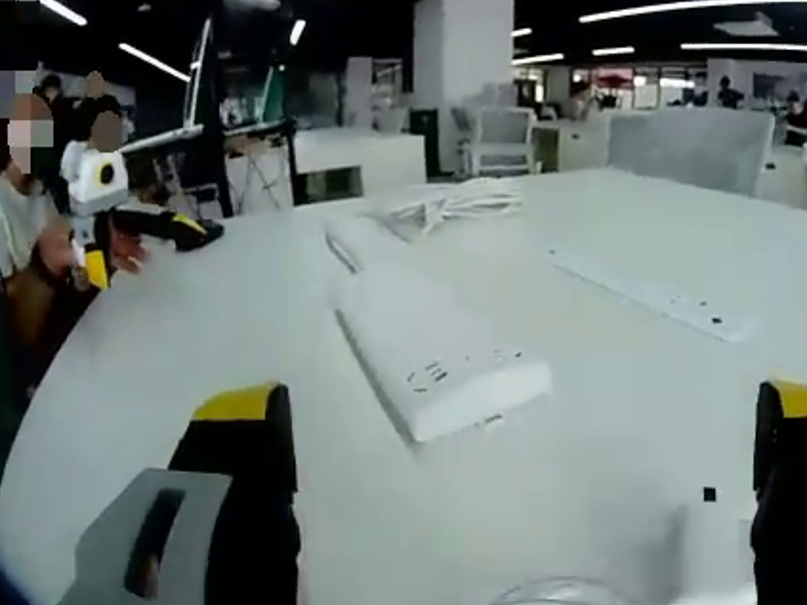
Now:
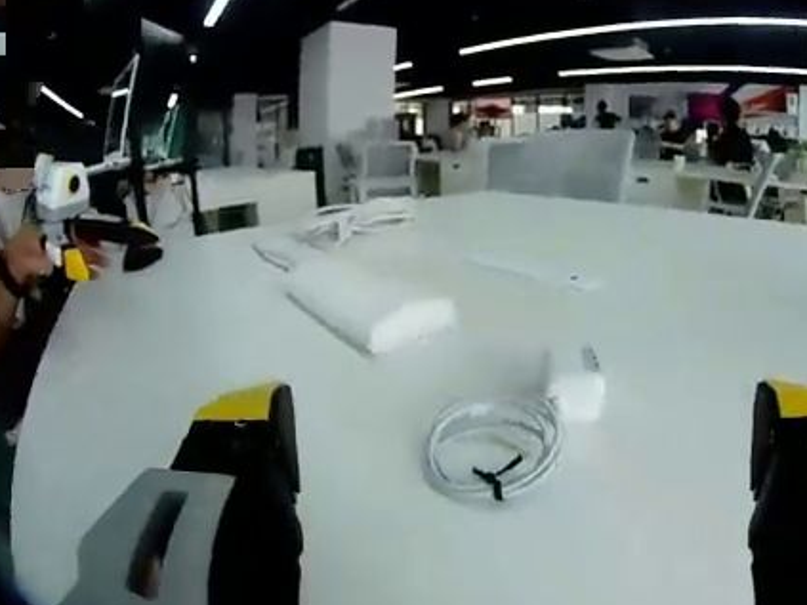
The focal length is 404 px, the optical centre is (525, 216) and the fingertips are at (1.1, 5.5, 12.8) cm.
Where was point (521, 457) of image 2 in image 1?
out of view
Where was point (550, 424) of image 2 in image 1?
out of view
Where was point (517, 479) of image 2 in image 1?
out of view
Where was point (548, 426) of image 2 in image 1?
out of view
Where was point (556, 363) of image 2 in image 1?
[692, 566]
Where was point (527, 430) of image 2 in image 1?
out of view
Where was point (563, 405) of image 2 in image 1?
out of view
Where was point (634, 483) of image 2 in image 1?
out of view
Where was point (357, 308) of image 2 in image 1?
[408, 365]
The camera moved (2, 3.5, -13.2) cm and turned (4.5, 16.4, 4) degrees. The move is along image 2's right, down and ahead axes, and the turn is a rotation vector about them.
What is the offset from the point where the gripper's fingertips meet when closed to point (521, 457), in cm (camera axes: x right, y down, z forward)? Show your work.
Match in image 1: out of view, so can't triangulate
Depth ≈ 18.5 cm
Right of the camera ≈ -0.2 cm
Down from the camera ≈ 12.7 cm
From the fingertips = (right, down, depth) - fingertips = (-0.2, 12.7, 18.5) - (1.1, 5.5, 12.8) = (-1.3, 7.2, 5.7) cm
Between the fingers? no
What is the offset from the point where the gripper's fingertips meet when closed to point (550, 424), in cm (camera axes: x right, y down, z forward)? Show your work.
Match in image 1: out of view, so can't triangulate
Depth ≈ 20.0 cm
Right of the camera ≈ 1.4 cm
Down from the camera ≈ 11.4 cm
From the fingertips = (right, down, depth) - fingertips = (1.4, 11.4, 20.0) - (1.1, 5.5, 12.8) = (0.3, 5.9, 7.2) cm
Between the fingers? no
